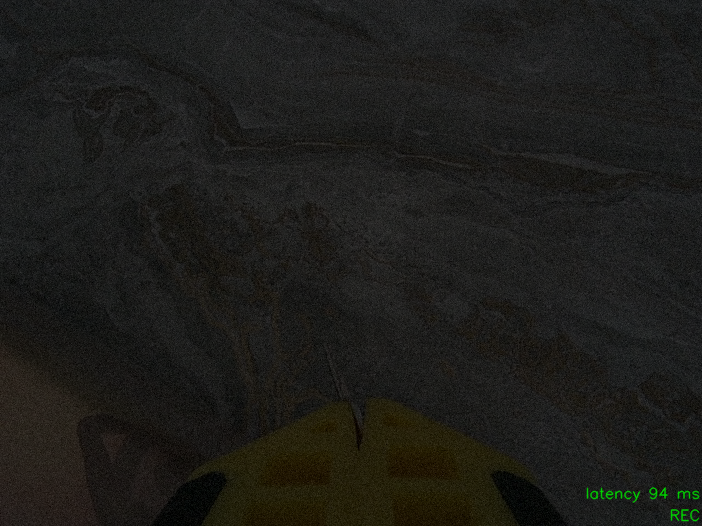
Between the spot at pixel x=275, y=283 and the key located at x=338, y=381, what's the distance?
2 in
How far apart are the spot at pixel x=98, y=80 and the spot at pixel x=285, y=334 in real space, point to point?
7 in
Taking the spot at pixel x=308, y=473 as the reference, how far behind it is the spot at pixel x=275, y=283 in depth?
5 in
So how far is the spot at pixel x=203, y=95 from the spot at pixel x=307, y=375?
6 in
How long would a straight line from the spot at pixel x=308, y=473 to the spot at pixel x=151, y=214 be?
7 in
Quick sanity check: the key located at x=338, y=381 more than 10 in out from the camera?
No
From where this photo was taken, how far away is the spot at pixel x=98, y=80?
9 in
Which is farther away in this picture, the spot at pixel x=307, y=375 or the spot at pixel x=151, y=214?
The spot at pixel x=151, y=214
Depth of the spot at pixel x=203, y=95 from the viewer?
9 in
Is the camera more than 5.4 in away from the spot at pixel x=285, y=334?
Yes
